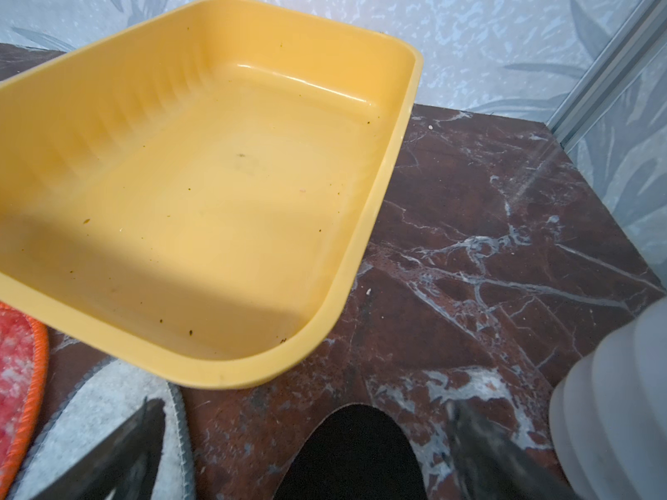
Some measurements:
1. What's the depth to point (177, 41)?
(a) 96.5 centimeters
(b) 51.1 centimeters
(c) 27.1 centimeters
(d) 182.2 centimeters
c
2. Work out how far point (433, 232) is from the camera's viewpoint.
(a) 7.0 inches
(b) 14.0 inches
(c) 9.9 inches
c
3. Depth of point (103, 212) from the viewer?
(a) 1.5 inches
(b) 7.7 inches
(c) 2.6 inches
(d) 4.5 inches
b
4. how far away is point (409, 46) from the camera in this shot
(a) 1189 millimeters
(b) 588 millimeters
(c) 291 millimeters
c
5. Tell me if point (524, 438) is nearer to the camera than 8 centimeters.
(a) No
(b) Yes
a
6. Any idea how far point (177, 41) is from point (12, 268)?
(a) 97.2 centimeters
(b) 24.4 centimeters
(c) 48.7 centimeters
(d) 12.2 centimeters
b
